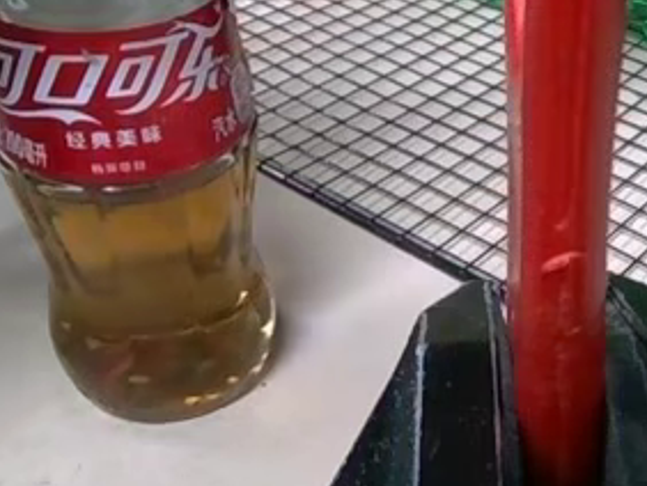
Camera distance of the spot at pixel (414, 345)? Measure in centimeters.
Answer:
7.9 cm.
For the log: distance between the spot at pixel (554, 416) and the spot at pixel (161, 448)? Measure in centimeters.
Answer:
18.4 cm.
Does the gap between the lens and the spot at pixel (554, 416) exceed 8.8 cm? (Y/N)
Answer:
N.
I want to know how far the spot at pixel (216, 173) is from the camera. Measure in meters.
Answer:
0.208 m.
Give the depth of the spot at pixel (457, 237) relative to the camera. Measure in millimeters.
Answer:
288 mm.
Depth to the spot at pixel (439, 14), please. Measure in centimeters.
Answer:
41.4 cm.
